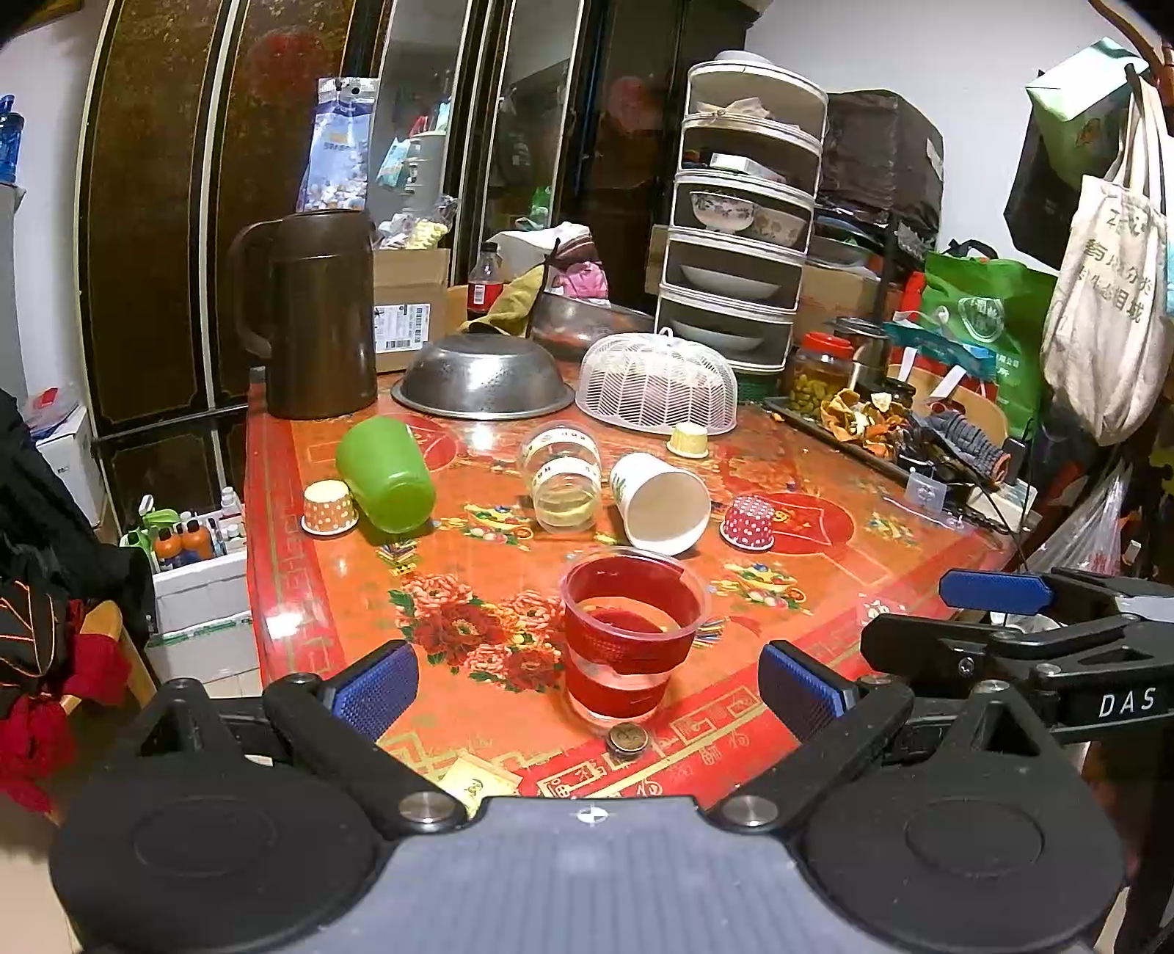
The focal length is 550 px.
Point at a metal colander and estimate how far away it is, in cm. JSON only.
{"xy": [485, 379], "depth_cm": 67.0}
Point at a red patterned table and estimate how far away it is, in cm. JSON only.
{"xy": [844, 588], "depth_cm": 42.9}
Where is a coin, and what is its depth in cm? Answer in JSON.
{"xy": [626, 740], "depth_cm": 27.0}
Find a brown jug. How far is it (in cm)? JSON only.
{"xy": [320, 316], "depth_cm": 57.1}
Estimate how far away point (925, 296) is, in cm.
104.0
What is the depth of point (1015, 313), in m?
0.815
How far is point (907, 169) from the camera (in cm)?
91.7
